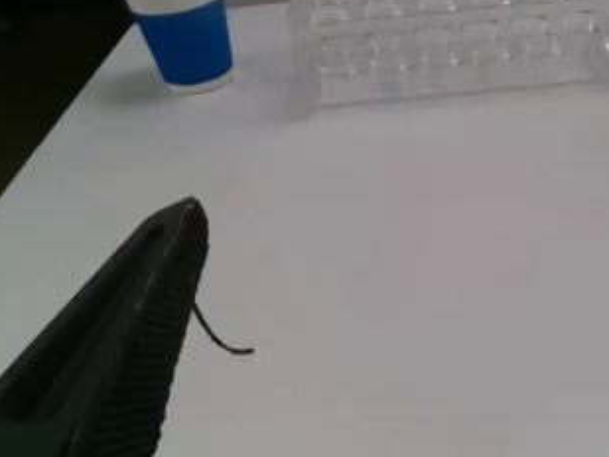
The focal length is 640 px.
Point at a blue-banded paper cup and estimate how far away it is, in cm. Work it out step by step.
Pixel: (178, 2)
Endpoints: (140, 28), (224, 17)
Size in the image = √((224 − 140)² + (28 − 17)²) = 85 px
Actual size ≈ 6.3 cm
Depth = focal length × actual size ÷ size in the image = 640 × 6.3 ÷ 85 = 47.4 cm
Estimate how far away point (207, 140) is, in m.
0.453
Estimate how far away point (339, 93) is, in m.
0.476
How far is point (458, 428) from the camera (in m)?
0.257
